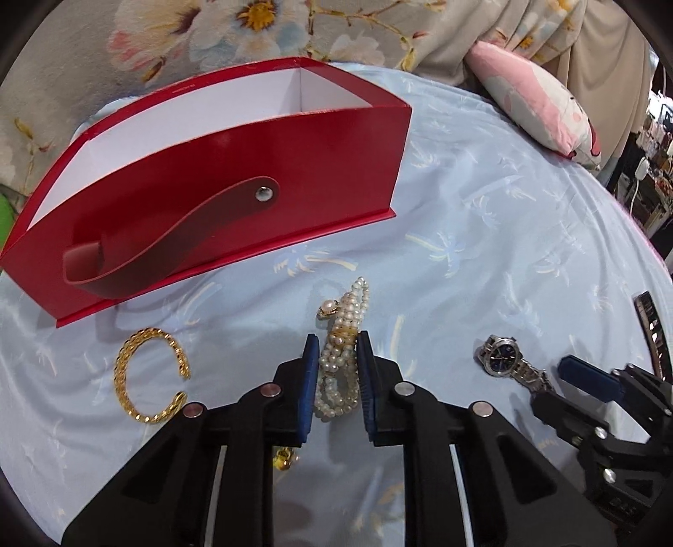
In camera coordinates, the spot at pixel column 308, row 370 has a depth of 9.1 cm.
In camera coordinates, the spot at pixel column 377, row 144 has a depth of 14.4 cm.
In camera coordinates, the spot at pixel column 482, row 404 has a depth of 6.3 cm.
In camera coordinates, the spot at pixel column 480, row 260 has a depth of 17.9 cm.
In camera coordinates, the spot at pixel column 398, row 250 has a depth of 17.8 cm.
